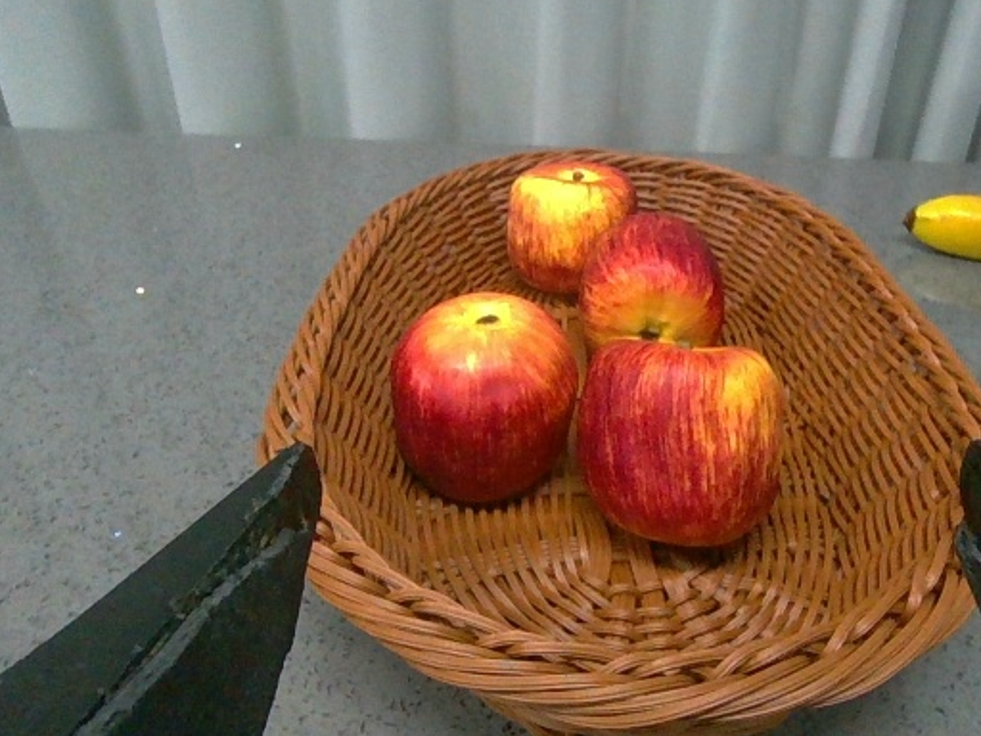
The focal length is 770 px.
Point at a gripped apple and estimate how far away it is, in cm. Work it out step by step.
Pixel: (485, 365)
Edge pixels: (484, 292), (484, 501)
Apparent size = 501 - 292 = 209 px
Real size: about 7.5 cm
Depth = focal length * real size / apparent size = 770 * 7.5 / 209 = 27.6 cm
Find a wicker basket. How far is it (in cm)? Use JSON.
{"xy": [740, 656], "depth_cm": 16.1}
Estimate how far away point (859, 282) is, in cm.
33.3
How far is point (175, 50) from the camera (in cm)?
62.6
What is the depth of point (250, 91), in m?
0.671
